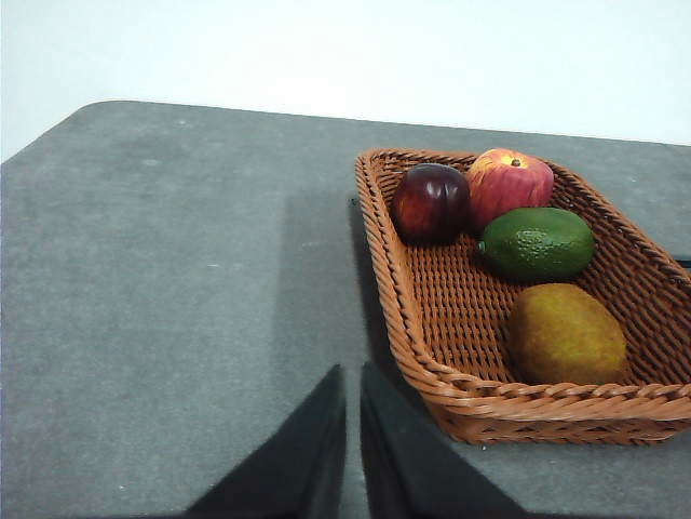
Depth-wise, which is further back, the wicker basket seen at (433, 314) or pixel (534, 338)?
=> Probably the wicker basket seen at (433, 314).
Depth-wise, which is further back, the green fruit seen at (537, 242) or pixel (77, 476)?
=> Probably the green fruit seen at (537, 242).
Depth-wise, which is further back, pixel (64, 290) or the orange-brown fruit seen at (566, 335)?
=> Probably pixel (64, 290).
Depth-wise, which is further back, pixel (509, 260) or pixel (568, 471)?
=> Probably pixel (509, 260).
